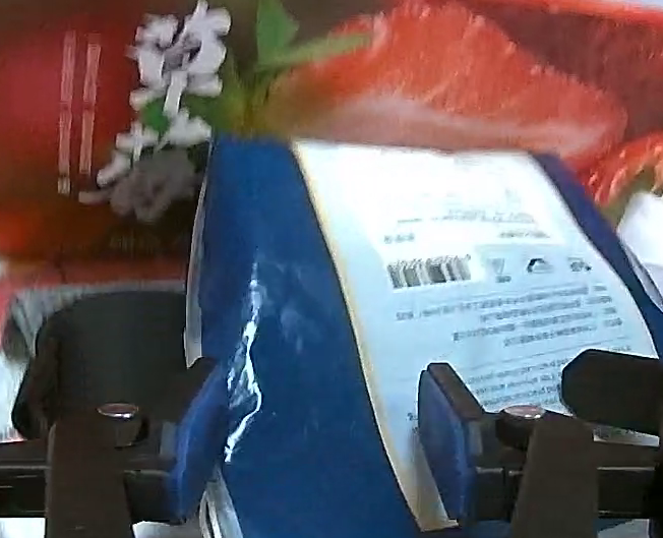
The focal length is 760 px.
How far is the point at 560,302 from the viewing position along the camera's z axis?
0.200m

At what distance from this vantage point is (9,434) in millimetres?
219

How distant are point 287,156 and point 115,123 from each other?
53mm

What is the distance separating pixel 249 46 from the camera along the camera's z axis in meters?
0.209

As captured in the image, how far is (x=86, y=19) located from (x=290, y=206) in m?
0.076

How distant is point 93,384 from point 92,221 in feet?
0.249

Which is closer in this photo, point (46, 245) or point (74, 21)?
point (74, 21)

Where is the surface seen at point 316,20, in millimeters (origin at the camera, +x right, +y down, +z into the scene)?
(-4, -70, 208)

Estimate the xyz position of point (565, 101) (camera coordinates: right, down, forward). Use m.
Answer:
(0.087, -0.060, 0.266)

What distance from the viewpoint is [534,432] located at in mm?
99

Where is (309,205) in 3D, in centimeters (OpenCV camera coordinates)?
(-0.6, -1.8, 21.2)

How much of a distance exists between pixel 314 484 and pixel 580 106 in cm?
18.3

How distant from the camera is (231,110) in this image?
0.227 metres

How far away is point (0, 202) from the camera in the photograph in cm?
23.3

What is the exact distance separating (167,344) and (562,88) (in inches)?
6.45

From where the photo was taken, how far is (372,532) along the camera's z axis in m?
0.150

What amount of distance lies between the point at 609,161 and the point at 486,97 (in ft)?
0.269

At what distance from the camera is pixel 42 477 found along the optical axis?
0.090 metres

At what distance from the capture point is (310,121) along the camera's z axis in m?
0.240

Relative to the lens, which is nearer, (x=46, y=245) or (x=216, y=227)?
(x=216, y=227)
